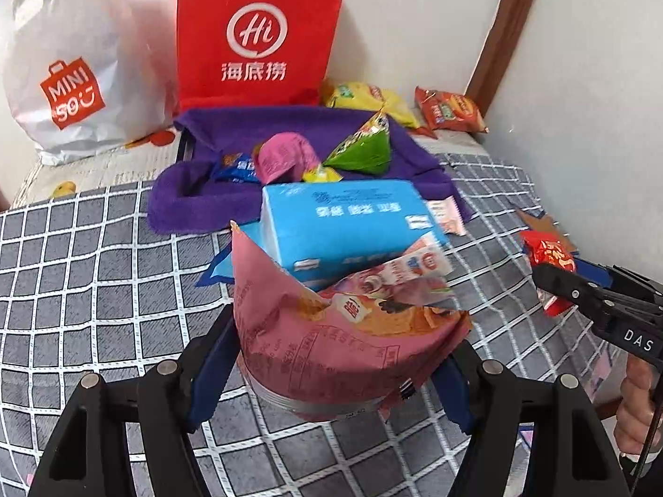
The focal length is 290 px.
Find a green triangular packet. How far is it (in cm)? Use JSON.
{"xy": [362, 148], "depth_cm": 34.5}
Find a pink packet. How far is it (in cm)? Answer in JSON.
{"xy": [283, 157], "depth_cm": 27.0}
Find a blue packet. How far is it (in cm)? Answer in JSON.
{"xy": [236, 169], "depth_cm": 31.5}
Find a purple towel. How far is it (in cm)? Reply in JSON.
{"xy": [222, 134], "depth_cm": 38.2}
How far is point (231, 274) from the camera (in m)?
0.242
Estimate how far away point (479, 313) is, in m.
0.266
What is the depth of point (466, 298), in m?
0.277
